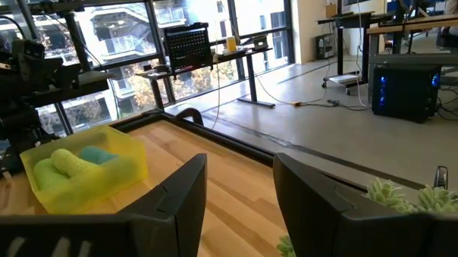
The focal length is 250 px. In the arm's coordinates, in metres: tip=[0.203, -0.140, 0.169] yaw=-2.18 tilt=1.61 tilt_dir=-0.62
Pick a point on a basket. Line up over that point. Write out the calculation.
Basket: pixel (87, 174)
Where the gripper would land: below the image
Offset right in the image: about -0.253 m
Offset up in the image: about 0.268 m
Image right, in the arm's axes = (cos(yaw), sin(yaw)) = (cos(-2.18), sin(-2.18)) = (-0.572, -0.820)
Image up, in the arm's axes = (-sin(yaw), cos(yaw)) = (0.820, -0.572)
Move = offset right * image right + offset up * image up = -0.253 * (-0.572, -0.820) + 0.268 * (0.820, -0.572) = (0.364, 0.054) m
Target = tip + move = (0.203, -0.140) + (0.364, 0.054) = (0.567, -0.086) m
Distance to move = sqrt(0.364^2 + 0.054^2) = 0.368 m
Lined up before the move (within 0.02 m)? 0.368 >= 0.02, so no
